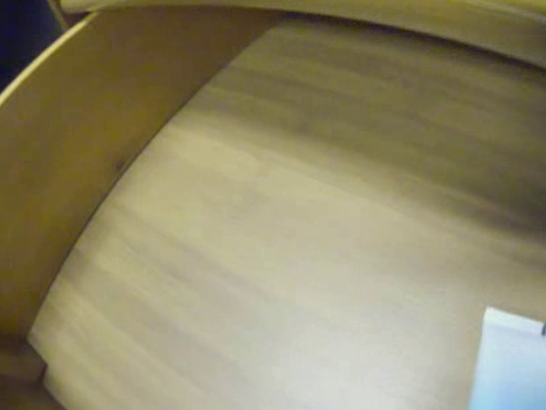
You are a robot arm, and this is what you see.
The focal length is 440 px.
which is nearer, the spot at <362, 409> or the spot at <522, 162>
The spot at <362, 409>.
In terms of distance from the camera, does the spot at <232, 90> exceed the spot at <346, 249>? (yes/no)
Yes.
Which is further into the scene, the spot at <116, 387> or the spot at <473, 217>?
The spot at <116, 387>.
